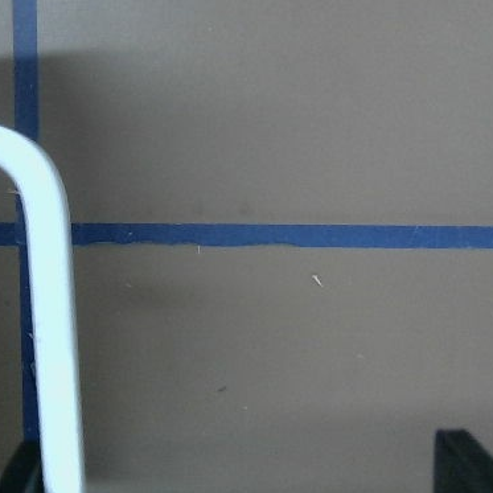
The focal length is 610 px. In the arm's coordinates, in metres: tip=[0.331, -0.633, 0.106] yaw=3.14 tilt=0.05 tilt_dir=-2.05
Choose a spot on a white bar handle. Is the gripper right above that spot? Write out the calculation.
White bar handle: pixel (52, 300)
Spot straight below the gripper: (220, 347)
Gap right in the image: about -0.047 m
Gap up in the image: about 0.041 m
Image right, in the arm's axes = (cos(yaw), sin(yaw)) = (cos(3.14), sin(3.14)) = (-1.000, 0.002)
Image up, in the arm's axes = (-sin(yaw), cos(yaw)) = (-0.002, -1.000)
Move = gap right * image right + gap up * image up = -0.047 * (-1.000, 0.002) + 0.041 * (-0.002, -1.000) = (0.047, -0.041) m
New position = tip + move = (0.331, -0.633) + (0.047, -0.041) = (0.378, -0.674) m
Length of the move = sqrt(0.047^2 + (-0.041)^2) = 0.062 m
Lined up (within 0.02 m)? 0.062 >= 0.02, so no
